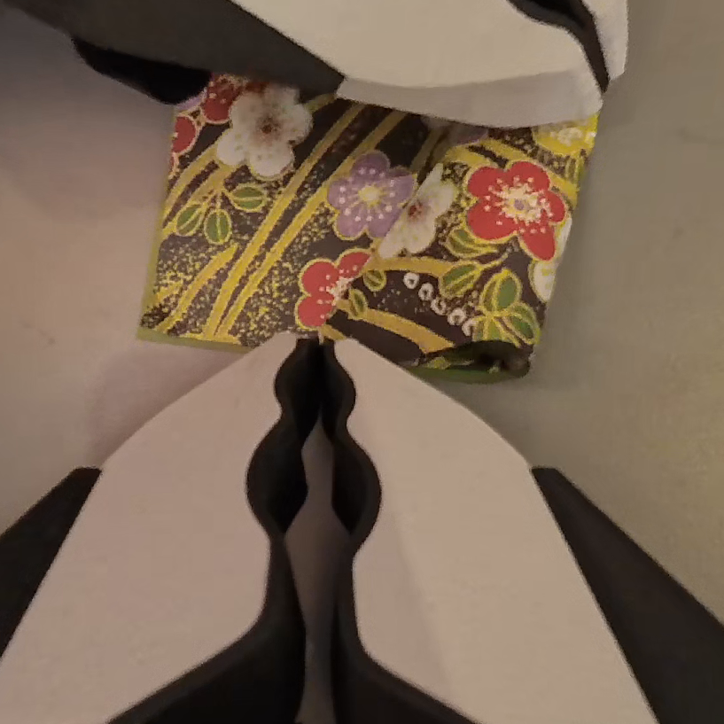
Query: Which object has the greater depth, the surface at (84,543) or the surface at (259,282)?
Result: The surface at (259,282).
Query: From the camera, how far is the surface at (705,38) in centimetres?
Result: ~14.0 centimeters.
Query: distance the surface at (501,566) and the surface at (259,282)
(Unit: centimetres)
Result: ~9.1 centimeters.
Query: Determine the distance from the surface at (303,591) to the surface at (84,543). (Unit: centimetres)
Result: ~7.2 centimeters.
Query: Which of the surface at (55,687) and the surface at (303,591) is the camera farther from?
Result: The surface at (303,591).
